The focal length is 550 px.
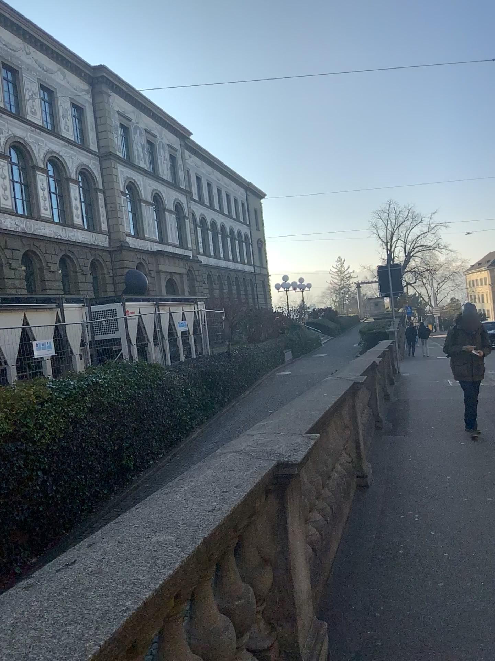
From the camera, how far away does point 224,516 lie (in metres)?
1.62

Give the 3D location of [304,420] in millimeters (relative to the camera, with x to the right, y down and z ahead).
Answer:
(337, 567, 3188)

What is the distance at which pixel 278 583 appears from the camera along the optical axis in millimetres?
2303

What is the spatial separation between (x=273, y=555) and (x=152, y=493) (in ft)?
2.64

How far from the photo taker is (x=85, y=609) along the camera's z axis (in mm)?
1045

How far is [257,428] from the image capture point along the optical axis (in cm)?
282

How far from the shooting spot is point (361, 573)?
3455mm

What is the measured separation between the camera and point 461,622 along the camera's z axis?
287cm

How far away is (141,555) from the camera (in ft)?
4.20

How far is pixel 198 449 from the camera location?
2.44 metres

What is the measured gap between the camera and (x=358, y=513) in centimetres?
461

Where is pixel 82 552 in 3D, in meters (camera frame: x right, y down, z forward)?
(-0.39, 0.55, 1.31)

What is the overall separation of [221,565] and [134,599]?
89cm

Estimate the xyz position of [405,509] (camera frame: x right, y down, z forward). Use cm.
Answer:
(135, 158, 468)
